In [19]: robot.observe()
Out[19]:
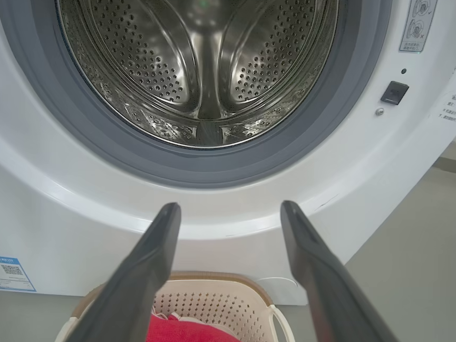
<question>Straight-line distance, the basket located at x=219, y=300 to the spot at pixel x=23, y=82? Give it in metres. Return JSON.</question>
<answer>{"answer_m": 0.412}</answer>
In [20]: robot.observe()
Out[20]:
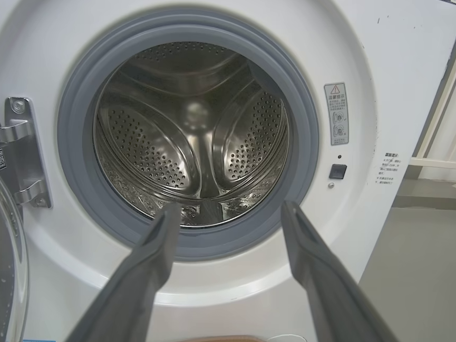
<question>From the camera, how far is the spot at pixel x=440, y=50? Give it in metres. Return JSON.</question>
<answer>{"answer_m": 0.270}</answer>
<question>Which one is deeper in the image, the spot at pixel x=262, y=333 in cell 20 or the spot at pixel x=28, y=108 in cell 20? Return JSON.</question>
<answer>{"answer": "spot at pixel x=262, y=333 in cell 20"}</answer>
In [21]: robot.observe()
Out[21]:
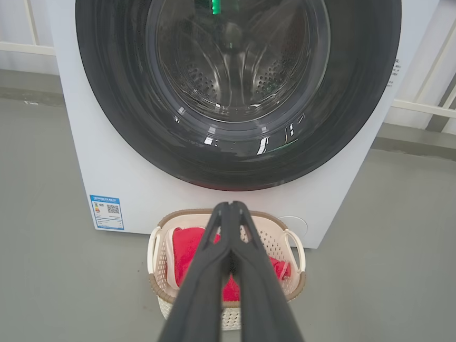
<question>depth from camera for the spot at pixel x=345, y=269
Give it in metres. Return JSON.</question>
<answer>{"answer_m": 0.686}</answer>
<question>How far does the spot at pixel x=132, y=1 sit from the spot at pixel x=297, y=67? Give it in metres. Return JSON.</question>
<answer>{"answer_m": 0.286}</answer>
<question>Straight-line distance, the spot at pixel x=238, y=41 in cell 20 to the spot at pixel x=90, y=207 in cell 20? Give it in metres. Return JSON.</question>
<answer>{"answer_m": 0.284}</answer>
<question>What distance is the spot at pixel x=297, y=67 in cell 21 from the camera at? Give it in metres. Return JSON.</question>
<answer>{"answer_m": 0.469}</answer>
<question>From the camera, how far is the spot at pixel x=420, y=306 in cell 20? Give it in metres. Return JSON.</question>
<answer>{"answer_m": 0.767}</answer>
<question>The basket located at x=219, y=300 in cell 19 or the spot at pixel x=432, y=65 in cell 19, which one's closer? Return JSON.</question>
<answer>{"answer": "spot at pixel x=432, y=65 in cell 19"}</answer>
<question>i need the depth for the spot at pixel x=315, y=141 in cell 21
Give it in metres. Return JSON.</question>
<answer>{"answer_m": 0.489}</answer>
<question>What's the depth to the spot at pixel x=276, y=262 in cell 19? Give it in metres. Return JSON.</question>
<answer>{"answer_m": 0.402}</answer>
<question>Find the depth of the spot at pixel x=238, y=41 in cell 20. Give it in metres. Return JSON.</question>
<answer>{"answer_m": 0.280}</answer>
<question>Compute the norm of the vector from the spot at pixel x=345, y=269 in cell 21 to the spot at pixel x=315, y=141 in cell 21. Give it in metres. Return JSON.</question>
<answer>{"answer_m": 0.414}</answer>
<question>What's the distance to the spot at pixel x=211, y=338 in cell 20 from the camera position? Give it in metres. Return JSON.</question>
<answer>{"answer_m": 0.448}</answer>
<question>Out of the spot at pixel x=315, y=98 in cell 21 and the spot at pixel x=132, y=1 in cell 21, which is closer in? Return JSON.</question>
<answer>{"answer": "spot at pixel x=132, y=1 in cell 21"}</answer>
